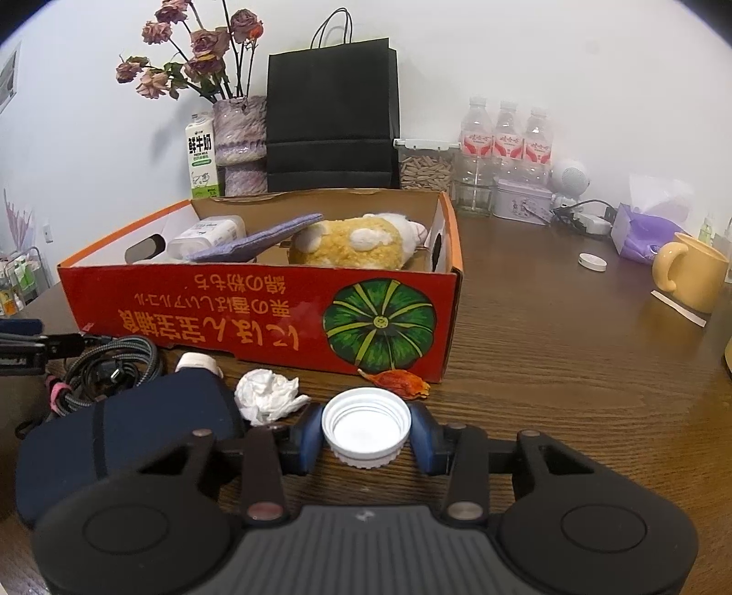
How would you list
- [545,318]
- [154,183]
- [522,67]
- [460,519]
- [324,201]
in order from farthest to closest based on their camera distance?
[154,183] > [522,67] > [324,201] > [545,318] > [460,519]

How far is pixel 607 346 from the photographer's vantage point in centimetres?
22.4

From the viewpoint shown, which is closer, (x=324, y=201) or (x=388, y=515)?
(x=388, y=515)

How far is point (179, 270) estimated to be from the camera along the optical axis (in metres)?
0.177

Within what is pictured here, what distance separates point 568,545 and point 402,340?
0.470 feet

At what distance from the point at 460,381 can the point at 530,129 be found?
0.600 m

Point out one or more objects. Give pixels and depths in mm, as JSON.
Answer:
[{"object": "purple cloth", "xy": [261, 238], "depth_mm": 225}, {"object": "yellow plush toy", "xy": [352, 247], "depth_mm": 268}, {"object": "crumpled tissue", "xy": [270, 396], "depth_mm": 167}, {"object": "plastic tub", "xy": [206, 236], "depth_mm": 324}, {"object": "dark blue pouch", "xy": [128, 430], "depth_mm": 124}, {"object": "red cardboard box", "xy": [256, 311], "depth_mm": 186}]

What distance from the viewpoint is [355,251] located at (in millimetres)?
268

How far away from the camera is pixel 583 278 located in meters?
0.332

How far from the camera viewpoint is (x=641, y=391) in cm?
18.0

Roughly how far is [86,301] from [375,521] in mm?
293

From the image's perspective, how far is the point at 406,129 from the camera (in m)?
0.615

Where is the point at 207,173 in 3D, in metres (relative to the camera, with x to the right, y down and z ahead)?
(-0.363, -0.360, 0.657)

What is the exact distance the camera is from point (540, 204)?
51.3 cm

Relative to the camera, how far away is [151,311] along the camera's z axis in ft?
0.664

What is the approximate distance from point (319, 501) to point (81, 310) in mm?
265

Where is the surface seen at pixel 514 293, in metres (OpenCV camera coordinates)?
(0.137, -0.035, 0.296)

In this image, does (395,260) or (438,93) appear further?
(438,93)
